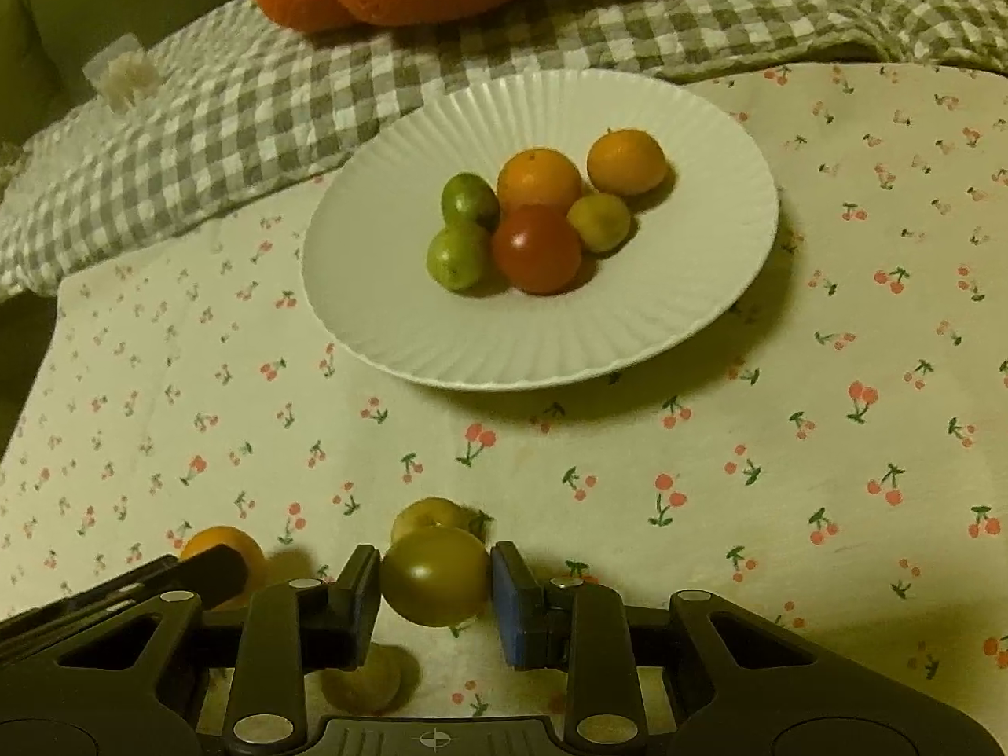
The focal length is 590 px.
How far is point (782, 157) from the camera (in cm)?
24.9
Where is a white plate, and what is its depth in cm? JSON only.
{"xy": [695, 251], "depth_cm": 21.2}
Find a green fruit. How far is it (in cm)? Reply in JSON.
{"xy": [460, 247], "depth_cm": 24.0}
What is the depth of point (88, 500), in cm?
30.6
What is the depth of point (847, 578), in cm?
15.1
